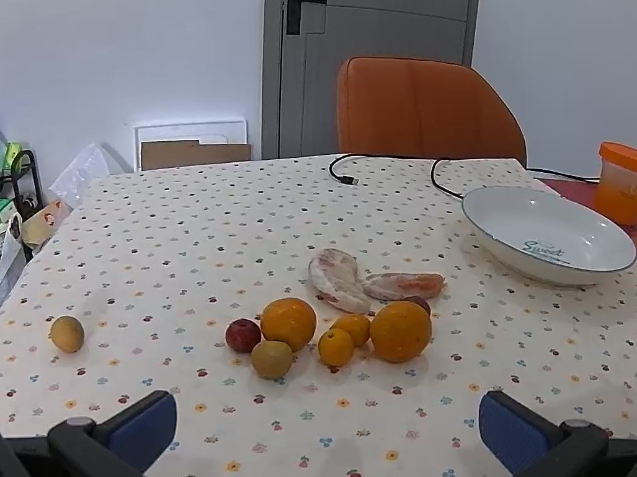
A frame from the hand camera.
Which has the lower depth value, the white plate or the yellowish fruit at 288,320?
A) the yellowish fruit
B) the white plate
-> A)
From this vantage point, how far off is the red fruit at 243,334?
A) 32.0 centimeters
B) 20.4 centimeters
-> A)
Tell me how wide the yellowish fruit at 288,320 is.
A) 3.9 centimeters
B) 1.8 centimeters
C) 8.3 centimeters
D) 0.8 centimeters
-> A)
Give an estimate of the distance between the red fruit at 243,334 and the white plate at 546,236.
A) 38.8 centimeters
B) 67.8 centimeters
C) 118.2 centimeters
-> A)
